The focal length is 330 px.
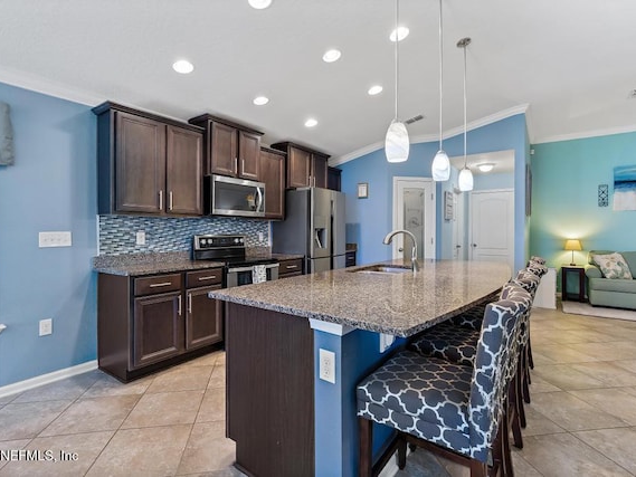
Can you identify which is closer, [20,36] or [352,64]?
[20,36]

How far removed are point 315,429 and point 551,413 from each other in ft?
5.93

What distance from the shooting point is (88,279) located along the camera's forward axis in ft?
8.91

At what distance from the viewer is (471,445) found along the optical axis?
1.07m

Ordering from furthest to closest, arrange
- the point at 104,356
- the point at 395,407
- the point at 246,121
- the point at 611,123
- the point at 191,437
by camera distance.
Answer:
1. the point at 611,123
2. the point at 246,121
3. the point at 104,356
4. the point at 191,437
5. the point at 395,407

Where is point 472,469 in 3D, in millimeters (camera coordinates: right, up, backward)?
(522, -785, -1135)

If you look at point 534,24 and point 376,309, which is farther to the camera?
point 534,24

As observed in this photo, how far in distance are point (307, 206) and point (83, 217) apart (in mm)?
2315

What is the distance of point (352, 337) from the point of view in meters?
1.28

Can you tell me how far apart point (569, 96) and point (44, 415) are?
6049 millimetres

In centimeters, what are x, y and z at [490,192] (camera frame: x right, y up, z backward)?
(362, 97, -707)

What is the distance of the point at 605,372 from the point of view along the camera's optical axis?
9.25 ft

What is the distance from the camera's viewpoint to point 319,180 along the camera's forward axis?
4.81 m

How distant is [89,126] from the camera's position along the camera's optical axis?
270 cm

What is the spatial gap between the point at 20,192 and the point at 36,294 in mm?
757

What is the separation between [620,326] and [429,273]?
3460 millimetres

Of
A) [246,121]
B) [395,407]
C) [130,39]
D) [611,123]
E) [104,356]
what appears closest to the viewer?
[395,407]

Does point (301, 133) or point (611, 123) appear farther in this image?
point (611, 123)

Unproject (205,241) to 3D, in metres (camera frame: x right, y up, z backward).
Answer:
(-1.19, -0.04, -3.44)

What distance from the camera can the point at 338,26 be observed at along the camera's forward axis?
2.49 m

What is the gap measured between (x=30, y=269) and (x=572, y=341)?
16.6 ft

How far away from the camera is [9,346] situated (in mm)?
2317

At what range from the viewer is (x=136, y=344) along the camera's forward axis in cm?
249
